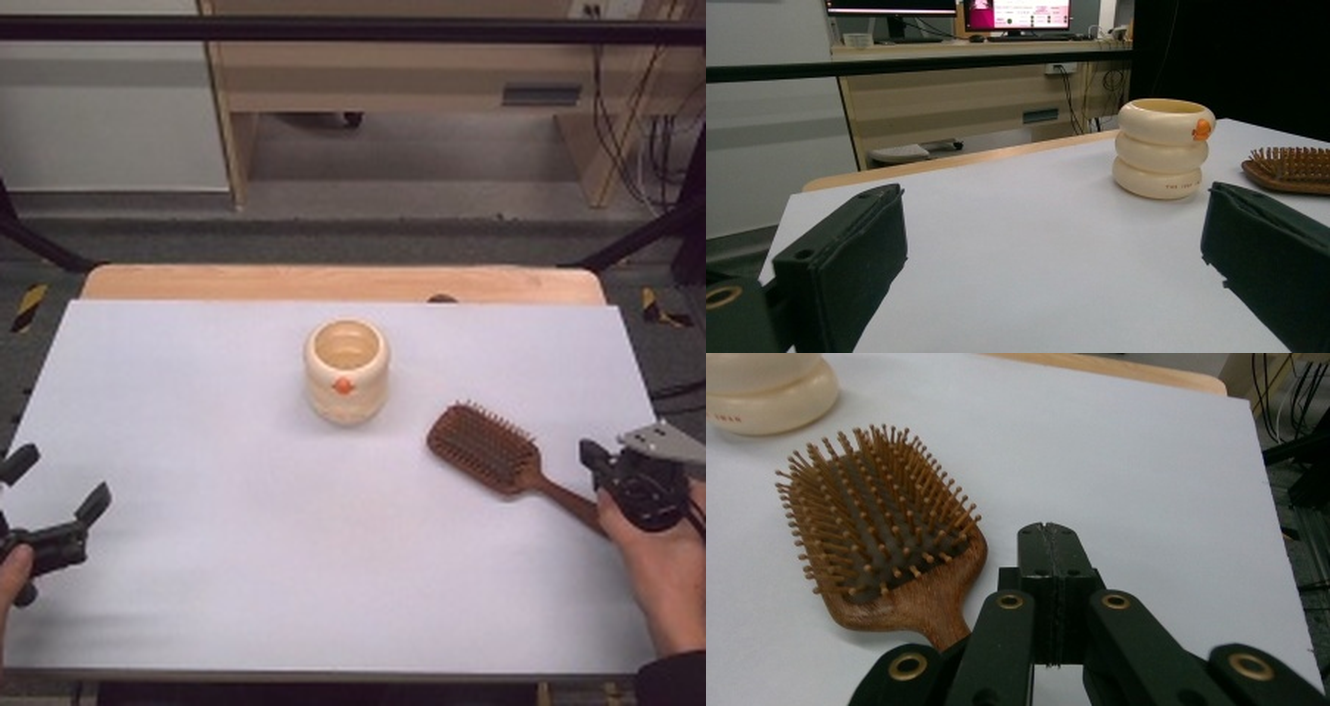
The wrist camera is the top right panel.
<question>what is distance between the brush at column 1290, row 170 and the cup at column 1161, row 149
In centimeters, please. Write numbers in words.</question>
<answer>eighteen centimetres</answer>
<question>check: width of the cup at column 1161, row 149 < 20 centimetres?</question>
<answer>yep</answer>
